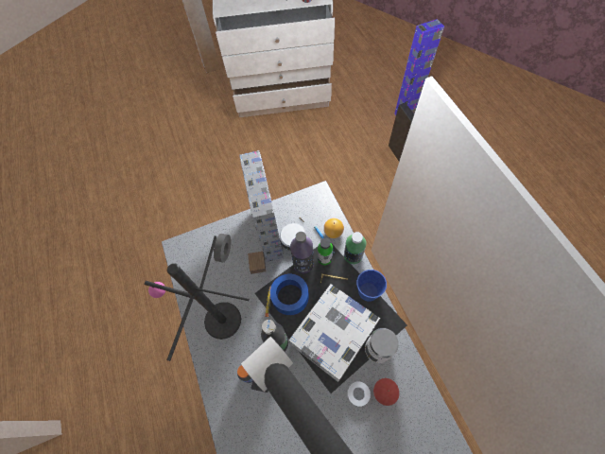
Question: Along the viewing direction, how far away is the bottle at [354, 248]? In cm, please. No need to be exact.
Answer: 107

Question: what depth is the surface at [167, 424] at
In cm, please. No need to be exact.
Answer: 180

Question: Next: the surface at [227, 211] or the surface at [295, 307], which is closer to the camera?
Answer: surface at [295, 307]

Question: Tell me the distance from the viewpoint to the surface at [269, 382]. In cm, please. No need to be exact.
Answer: 67

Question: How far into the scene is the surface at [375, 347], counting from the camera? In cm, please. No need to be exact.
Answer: 94

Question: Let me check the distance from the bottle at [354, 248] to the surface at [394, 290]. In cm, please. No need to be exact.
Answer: 107

